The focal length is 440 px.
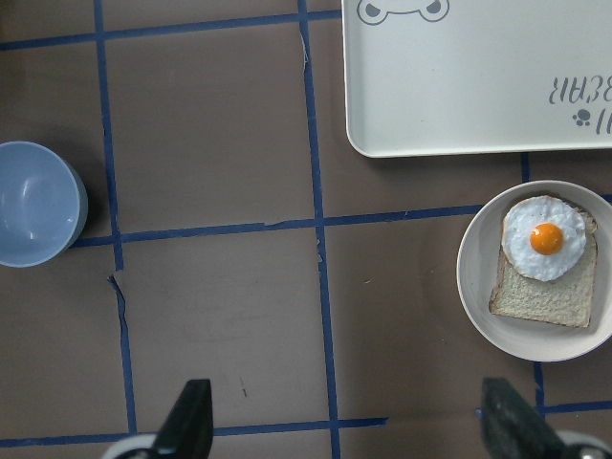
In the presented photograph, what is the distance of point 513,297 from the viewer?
1.620ft

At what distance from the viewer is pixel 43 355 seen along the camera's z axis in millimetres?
533

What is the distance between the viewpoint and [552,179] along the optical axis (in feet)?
1.67

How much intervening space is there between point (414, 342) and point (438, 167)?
0.20 metres

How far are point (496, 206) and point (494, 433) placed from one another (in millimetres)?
397

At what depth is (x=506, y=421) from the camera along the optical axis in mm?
127

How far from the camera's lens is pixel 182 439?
0.374ft

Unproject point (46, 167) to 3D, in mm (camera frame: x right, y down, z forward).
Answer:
(-303, -73, 511)

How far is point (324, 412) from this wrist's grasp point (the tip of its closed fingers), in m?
0.40

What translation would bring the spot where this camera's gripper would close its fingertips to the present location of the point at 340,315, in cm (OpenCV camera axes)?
(2.5, 4.1, 35.9)

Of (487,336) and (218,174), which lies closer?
(487,336)

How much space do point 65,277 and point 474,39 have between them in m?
0.56

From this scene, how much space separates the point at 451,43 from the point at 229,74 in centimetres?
25.8

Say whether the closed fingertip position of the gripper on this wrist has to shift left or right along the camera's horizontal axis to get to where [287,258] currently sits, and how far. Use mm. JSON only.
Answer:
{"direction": "left", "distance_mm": 37}

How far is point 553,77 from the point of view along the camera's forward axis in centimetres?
50.5

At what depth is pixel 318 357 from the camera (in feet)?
1.71

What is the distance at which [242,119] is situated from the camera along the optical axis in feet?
1.70

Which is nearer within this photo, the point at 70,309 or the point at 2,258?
the point at 2,258

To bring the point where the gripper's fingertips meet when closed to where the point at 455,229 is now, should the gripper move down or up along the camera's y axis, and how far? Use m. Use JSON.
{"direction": "up", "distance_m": 0.060}

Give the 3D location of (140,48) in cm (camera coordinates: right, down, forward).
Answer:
(-19.8, -21.6, 52.2)

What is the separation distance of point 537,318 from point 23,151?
602 millimetres

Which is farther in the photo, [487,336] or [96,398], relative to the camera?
[96,398]

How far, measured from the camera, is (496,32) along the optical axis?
19.91 inches

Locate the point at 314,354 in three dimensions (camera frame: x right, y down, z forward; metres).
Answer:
(0.007, 0.145, 0.522)

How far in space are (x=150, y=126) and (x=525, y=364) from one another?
51.9cm
